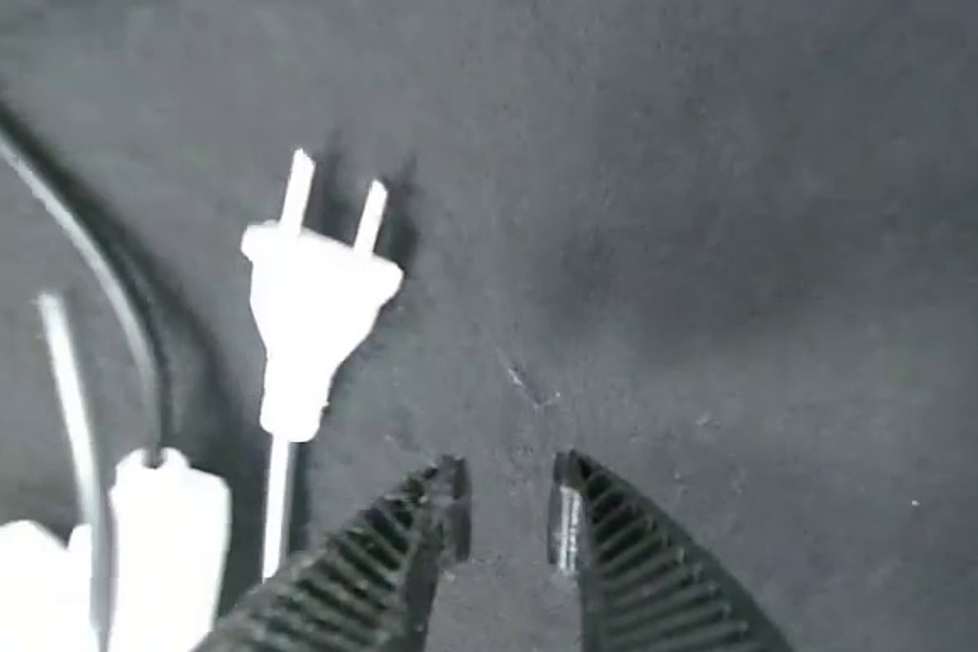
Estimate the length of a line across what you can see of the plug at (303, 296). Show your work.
True size ≈ 2.2 cm
Endpoints: (252, 267), (367, 332)
Size in the image = √((367 − 252)² + (332 − 267)²) = 132 px
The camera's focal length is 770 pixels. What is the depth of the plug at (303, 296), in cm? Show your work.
Distance = focal length × true size / size in the image = 770 × 2.2 / 132 = 12.8 cm
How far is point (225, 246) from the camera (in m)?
0.140
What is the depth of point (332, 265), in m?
0.130
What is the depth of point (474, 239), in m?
0.137
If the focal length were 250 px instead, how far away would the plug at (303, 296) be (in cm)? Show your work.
Distance = focal length × true size / size in the image = 250 × 2.2 / 132 = 4.2 cm
